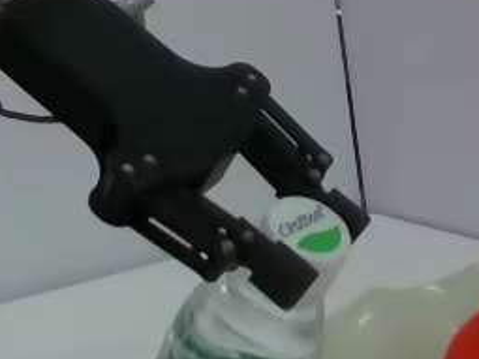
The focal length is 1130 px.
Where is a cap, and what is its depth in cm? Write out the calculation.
Location: (297, 222)
Endpoints: (286, 198), (335, 278)
Apparent span = sqrt((335 - 286)^2 + (278 - 198)^2) = 94 px
Actual span: about 3.4 cm
Depth = focal length * actual span / apparent span = 1130 * 3.4 / 94 = 40.9 cm
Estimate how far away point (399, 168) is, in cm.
96.9
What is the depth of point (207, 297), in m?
0.43
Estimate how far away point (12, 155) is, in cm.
93.5
